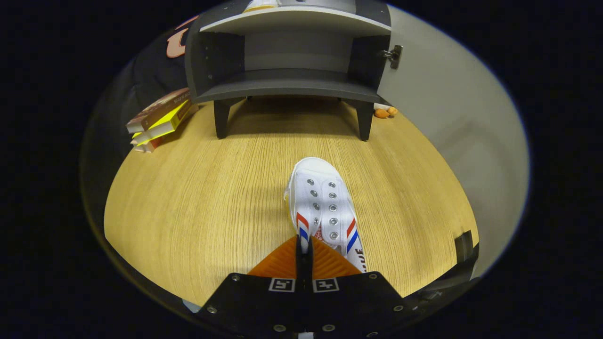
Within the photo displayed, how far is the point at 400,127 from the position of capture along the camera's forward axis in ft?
1.16

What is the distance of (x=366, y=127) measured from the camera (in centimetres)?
27.8

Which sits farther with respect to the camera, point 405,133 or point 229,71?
point 405,133

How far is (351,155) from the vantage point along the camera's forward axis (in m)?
0.27

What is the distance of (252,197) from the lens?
0.21 metres

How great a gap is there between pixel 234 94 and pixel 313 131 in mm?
178

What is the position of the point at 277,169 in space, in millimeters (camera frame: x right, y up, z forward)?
(-44, 11, 242)

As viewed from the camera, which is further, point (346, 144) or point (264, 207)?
point (346, 144)

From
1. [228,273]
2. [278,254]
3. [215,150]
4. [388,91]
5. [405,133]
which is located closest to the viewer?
[278,254]

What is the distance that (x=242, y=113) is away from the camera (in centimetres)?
36.0

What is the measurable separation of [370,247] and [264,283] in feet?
0.51

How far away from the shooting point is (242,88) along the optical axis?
0.21m

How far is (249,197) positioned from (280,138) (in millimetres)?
149

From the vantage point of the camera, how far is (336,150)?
275 mm

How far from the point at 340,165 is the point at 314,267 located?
19.4 cm

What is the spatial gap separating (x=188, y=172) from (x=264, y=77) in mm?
276

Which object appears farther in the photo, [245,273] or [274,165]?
[274,165]

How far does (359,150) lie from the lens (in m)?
0.28

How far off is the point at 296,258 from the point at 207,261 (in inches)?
5.56

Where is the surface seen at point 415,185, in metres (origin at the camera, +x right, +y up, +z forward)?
(0.200, -0.021, 0.231)

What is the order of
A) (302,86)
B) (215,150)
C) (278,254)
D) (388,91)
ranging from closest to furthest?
(278,254) → (388,91) → (302,86) → (215,150)

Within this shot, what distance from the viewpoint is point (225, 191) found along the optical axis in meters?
0.21

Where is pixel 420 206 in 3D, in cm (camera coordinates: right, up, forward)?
(19.3, -6.1, 20.3)
